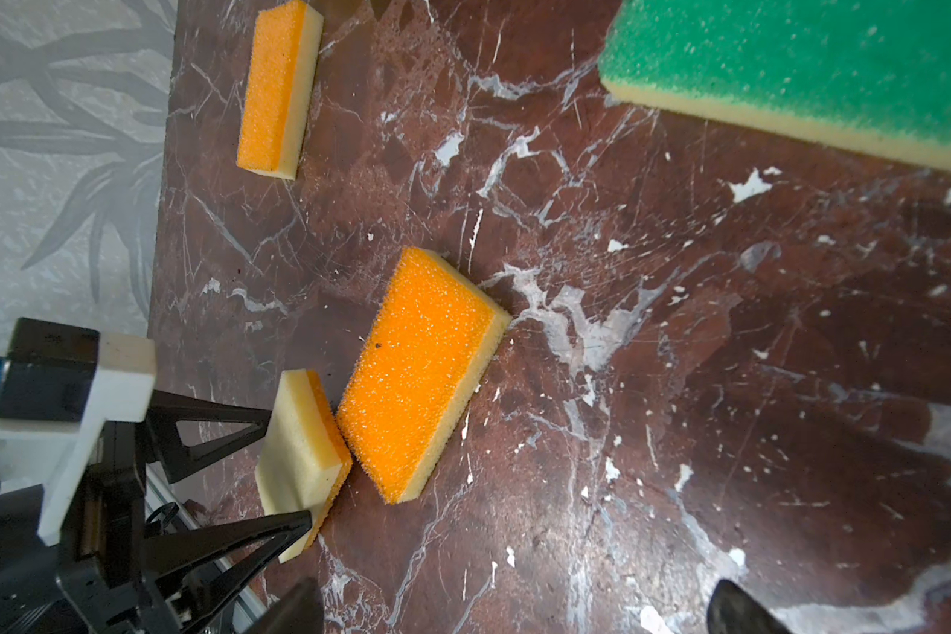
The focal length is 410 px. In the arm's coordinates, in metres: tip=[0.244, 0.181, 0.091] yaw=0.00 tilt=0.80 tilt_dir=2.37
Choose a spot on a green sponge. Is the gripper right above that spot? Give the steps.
Green sponge: at (889, 78)
Going straight down, the gripper lands at: (639, 512)
Gap right in the picture ≈ 0.076 m
Gap up in the picture ≈ 0.123 m
Picture right, in the arm's axes = (cos(yaw), sin(yaw)) = (cos(0.00), sin(0.00)) = (1.000, 0.000)
Picture up, in the arm's axes = (-sin(yaw), cos(yaw)) = (0.000, 1.000)
Move = gap right · picture right + gap up · picture up = 0.076 · (1.000, 0.000) + 0.123 · (0.000, 1.000) = (0.076, 0.123) m
New position = tip + move = (0.244, 0.181) + (0.076, 0.123) = (0.320, 0.304) m
Length of the move = √(0.076² + 0.123²) = 0.145 m
Lined up (within 0.02 m)? 0.145 ≥ 0.02, so no
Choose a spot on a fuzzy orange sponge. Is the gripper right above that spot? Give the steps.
Fuzzy orange sponge: at (438, 326)
Going straight down, the gripper lands at: (639, 512)
Gap right in the picture ≈ -0.093 m
Gap up in the picture ≈ 0.074 m
Picture right, in the arm's axes = (cos(yaw), sin(yaw)) = (cos(0.00), sin(0.00)) = (1.000, 0.000)
Picture up, in the arm's axes = (-sin(yaw), cos(yaw)) = (0.000, 1.000)
Move = gap right · picture right + gap up · picture up = -0.093 · (1.000, 0.000) + 0.074 · (0.000, 1.000) = (-0.093, 0.074) m
New position = tip + move = (0.244, 0.181) + (-0.093, 0.074) = (0.151, 0.255) m
Length of the move = √((-0.093)² + 0.074²) = 0.119 m
Lined up (within 0.02 m)? 0.119 ≥ 0.02, so no
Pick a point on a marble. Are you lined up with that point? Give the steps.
Marble: at (788, 395)
Going straight down, the gripper lands at: (639, 512)
Gap right in the picture ≈ 0.051 m
Gap up in the picture ≈ 0.044 m
Picture right, in the arm's axes = (cos(yaw), sin(yaw)) = (cos(0.00), sin(0.00)) = (1.000, 0.000)
Picture up, in the arm's axes = (-sin(yaw), cos(yaw)) = (0.000, 1.000)
Move = gap right · picture right + gap up · picture up = 0.051 · (1.000, 0.000) + 0.044 · (0.000, 1.000) = (0.051, 0.044) m
New position = tip + move = (0.244, 0.181) + (0.051, 0.044) = (0.295, 0.225) m
Length of the move = √(0.051² + 0.044²) = 0.067 m
Lined up (within 0.02 m)? 0.067 ≥ 0.02, so no
